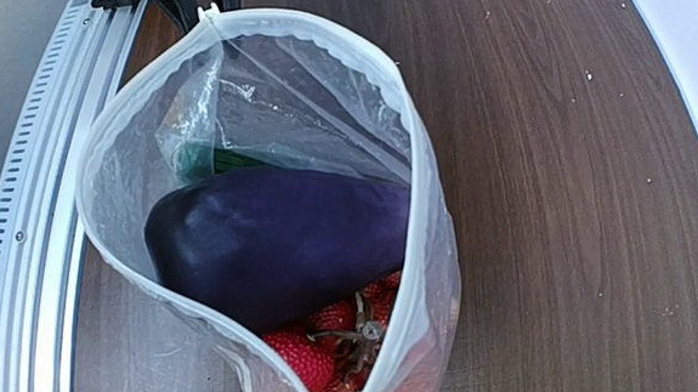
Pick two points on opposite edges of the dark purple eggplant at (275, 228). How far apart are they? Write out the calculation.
True size: about 6.6 cm
Edge pixels: (267, 331), (281, 169)
Apparent size = sqrt((281 - 267)^2 + (331 - 169)^2) = 163 px
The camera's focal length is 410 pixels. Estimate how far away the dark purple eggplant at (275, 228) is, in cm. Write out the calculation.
Distance from the camera = focal length * true size / apparent size = 410 * 6.6 / 163 = 16.6 cm
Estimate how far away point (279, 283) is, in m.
0.154
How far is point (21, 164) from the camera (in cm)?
35.1
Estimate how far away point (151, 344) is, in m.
0.295
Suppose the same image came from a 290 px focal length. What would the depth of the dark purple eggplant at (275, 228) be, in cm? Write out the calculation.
Distance from the camera = focal length * true size / apparent size = 290 * 6.6 / 163 = 11.7 cm
